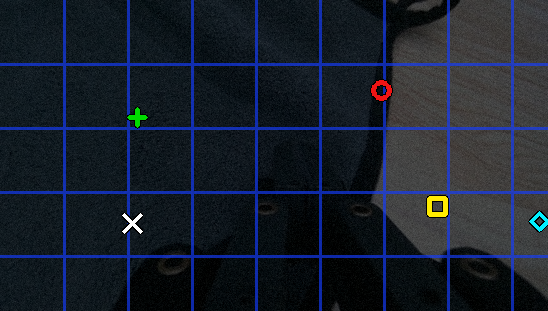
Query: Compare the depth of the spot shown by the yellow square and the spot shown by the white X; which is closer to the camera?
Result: the spot shown by the white X
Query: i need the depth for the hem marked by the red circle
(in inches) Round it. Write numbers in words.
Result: five inches
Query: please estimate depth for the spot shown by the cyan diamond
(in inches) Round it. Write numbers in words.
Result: five inches
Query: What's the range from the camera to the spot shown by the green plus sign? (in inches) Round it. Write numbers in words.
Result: four inches
